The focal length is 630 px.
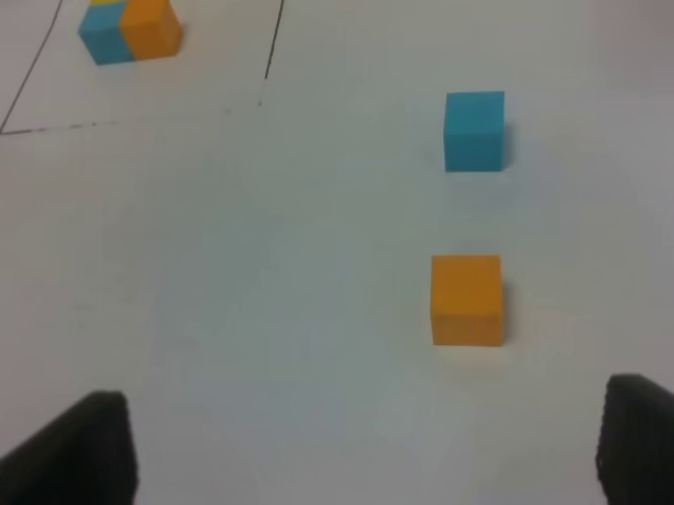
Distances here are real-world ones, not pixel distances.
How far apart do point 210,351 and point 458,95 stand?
0.819 feet

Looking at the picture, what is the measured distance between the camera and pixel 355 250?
0.439 m

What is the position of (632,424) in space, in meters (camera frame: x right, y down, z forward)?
(0.049, 0.028, 0.107)

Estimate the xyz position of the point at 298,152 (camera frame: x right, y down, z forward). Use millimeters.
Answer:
(-29, -84, 509)

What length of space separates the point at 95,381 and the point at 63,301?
0.249 feet

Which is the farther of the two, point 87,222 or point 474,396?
point 87,222

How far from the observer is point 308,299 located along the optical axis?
0.422m

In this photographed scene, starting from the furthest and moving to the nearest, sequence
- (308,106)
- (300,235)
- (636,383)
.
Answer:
(308,106), (300,235), (636,383)

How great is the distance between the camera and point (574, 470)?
331 millimetres

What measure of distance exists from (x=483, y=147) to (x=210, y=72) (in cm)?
28.2

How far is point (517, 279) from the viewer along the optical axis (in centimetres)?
40.5

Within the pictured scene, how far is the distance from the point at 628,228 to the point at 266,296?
0.240m

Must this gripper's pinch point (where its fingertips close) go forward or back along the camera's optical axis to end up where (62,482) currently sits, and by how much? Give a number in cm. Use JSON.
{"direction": "back", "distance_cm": 2.7}

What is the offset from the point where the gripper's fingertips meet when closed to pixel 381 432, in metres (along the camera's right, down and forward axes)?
(0.022, 0.069, 0.239)

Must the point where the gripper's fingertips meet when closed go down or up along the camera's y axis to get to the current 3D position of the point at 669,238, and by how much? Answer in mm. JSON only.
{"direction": "up", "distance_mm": 42}

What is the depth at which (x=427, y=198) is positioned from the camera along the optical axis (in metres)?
0.458

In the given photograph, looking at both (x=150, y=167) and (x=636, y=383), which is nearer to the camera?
(x=636, y=383)

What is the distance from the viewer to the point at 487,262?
37.2cm

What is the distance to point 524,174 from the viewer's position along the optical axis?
1.497 ft

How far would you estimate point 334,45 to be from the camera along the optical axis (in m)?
0.586

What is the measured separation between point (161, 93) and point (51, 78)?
12.9 cm

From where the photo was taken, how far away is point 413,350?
387mm

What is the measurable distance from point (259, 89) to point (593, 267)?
0.321 meters

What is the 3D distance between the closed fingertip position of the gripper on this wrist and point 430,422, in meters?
0.251

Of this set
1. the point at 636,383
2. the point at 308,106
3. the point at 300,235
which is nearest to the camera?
the point at 636,383

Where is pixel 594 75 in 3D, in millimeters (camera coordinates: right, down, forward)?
(205, -143, 506)

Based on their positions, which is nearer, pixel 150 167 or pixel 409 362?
pixel 409 362
